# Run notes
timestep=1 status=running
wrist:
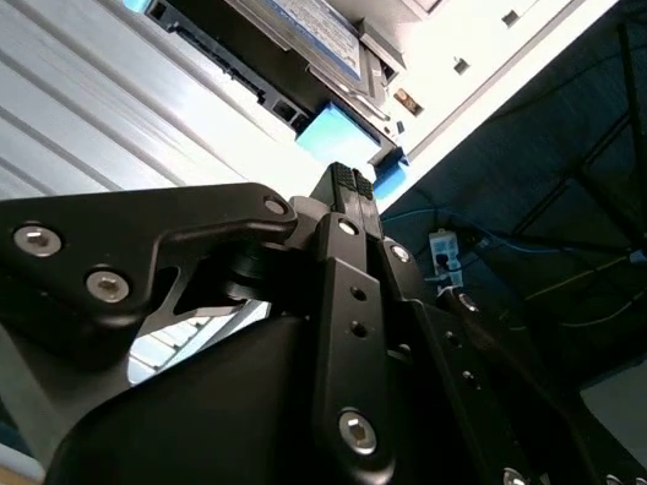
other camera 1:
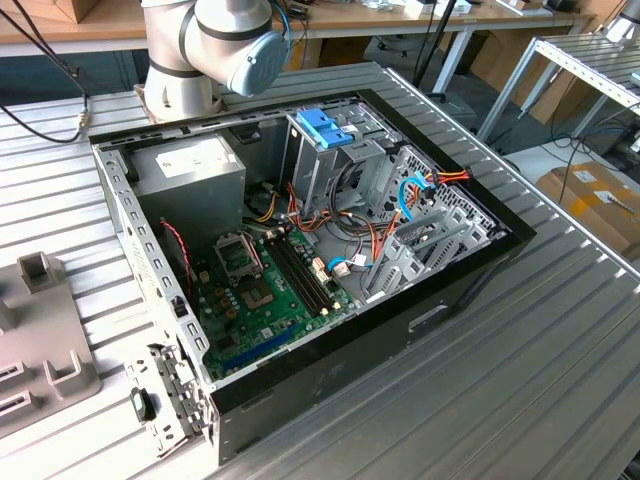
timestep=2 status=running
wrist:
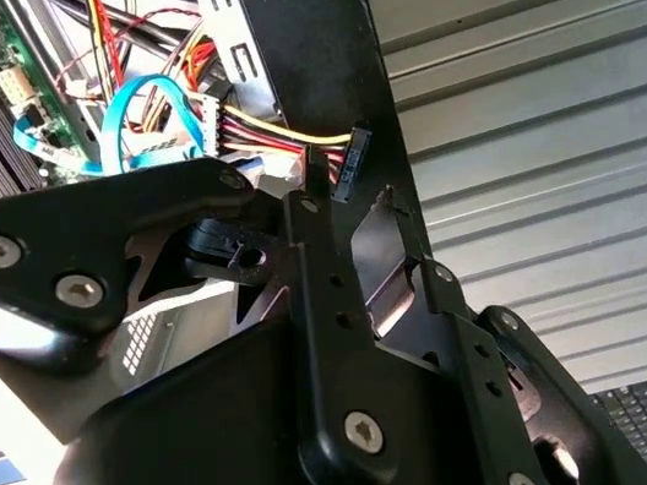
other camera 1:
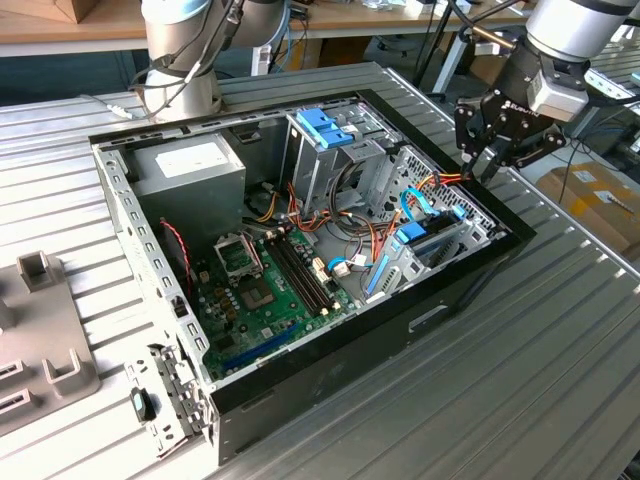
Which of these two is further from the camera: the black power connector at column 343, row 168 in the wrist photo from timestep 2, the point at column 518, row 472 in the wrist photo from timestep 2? The black power connector at column 343, row 168 in the wrist photo from timestep 2
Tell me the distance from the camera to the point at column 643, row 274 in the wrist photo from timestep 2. 0.414 meters
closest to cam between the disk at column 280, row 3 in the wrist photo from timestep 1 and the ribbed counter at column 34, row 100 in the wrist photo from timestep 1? The disk
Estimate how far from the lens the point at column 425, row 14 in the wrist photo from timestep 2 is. 0.301 meters
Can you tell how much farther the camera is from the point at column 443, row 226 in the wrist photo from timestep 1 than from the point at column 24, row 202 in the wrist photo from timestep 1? 1.267 meters
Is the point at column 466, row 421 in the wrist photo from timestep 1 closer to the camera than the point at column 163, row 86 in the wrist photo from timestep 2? Yes
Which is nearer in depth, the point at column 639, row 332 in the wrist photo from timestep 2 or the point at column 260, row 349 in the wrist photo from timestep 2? The point at column 260, row 349 in the wrist photo from timestep 2
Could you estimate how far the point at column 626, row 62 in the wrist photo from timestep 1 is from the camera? 1.075 meters
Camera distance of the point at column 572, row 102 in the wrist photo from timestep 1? 1.137 meters
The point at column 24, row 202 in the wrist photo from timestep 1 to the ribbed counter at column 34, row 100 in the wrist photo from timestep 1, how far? 0.322 meters
